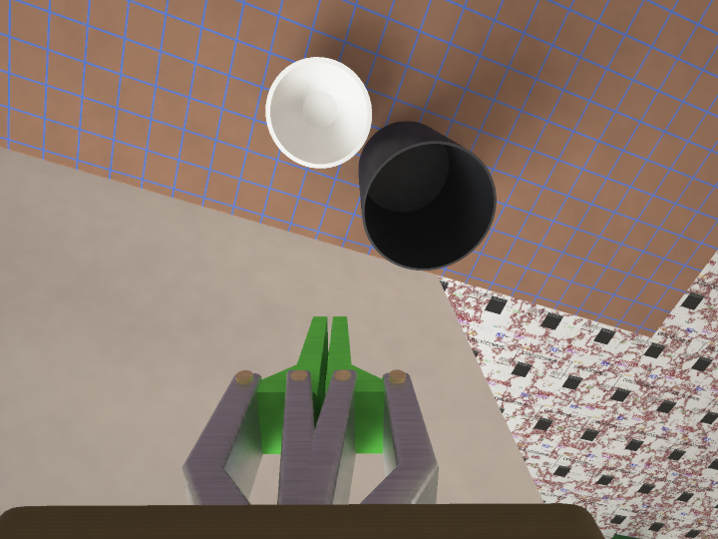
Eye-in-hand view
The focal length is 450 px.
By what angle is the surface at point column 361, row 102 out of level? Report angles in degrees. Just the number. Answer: 62
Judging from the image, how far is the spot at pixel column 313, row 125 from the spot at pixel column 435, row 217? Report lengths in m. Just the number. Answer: 0.171
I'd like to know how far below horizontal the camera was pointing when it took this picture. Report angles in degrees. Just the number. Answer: 63
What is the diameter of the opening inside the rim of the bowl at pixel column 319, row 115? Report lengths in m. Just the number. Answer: 0.098
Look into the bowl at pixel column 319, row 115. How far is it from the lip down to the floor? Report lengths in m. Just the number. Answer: 0.047
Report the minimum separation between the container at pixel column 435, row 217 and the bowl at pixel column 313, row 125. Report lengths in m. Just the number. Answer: 0.009
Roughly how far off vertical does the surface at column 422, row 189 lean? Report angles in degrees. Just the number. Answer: 90
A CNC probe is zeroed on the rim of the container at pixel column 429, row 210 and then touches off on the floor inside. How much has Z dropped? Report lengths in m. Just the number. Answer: 0.145
